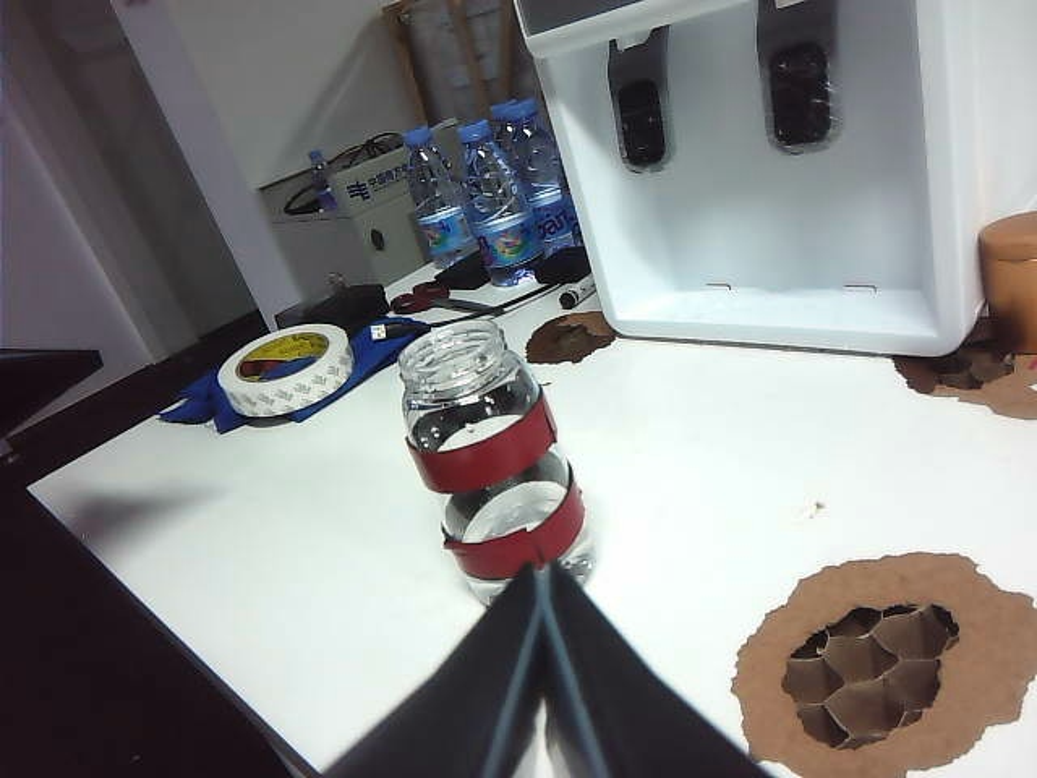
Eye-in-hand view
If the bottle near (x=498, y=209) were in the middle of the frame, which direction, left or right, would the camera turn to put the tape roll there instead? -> left
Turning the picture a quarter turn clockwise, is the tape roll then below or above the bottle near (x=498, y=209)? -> above
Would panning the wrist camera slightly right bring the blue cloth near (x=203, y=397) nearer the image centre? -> no
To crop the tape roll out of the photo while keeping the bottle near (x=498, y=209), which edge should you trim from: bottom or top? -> bottom
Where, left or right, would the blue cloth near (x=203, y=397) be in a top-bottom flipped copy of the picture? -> left
